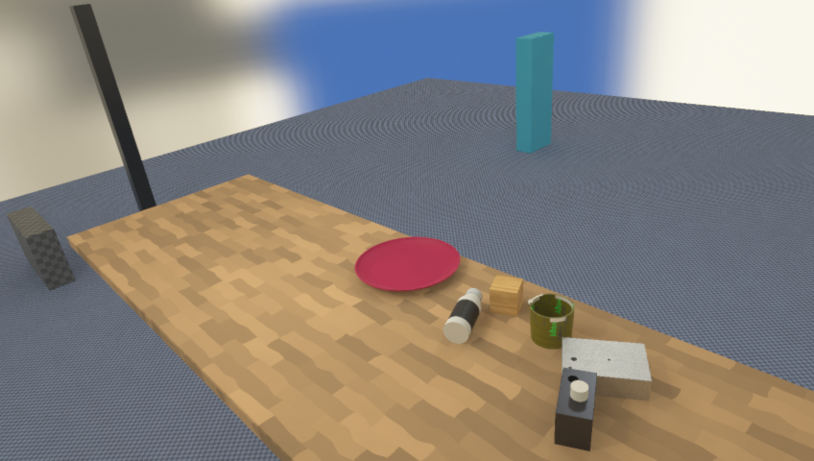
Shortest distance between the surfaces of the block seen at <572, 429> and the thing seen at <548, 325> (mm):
100 mm
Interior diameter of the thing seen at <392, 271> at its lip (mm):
210 mm
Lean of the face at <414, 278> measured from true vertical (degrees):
90 degrees
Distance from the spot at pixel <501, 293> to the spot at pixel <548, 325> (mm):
117 mm
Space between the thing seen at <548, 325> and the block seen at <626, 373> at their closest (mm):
14 mm
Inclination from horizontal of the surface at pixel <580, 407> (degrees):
0 degrees
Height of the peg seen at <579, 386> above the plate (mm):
15 mm
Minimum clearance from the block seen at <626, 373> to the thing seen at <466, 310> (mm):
143 mm
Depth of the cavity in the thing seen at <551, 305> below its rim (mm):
54 mm
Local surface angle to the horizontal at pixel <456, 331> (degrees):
90 degrees
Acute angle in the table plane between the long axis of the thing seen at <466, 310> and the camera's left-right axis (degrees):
68 degrees
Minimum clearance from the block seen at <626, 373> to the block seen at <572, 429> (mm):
10 mm
